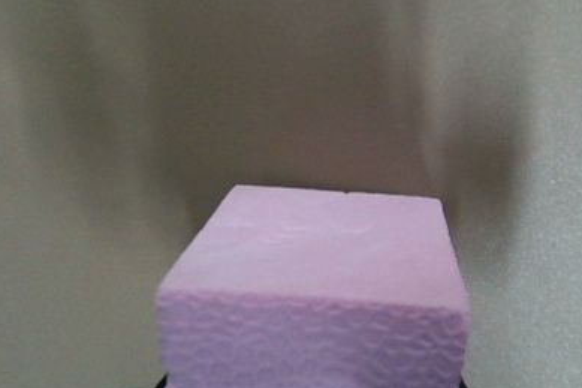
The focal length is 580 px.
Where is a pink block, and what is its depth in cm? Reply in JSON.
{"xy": [314, 306], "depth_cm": 10.6}
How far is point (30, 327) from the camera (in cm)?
19.6
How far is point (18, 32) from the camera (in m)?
0.17
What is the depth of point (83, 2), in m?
0.16
